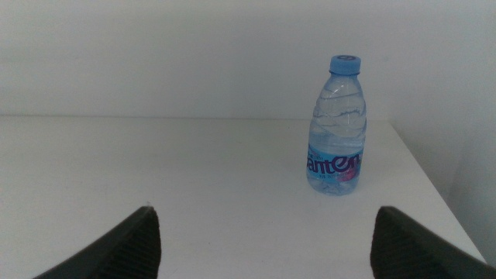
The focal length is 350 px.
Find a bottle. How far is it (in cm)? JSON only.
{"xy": [338, 124], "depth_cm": 40.2}
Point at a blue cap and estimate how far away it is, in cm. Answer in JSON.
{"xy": [345, 63], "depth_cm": 37.8}
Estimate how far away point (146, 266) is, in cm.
10.5
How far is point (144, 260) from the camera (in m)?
0.103
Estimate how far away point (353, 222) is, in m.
0.404
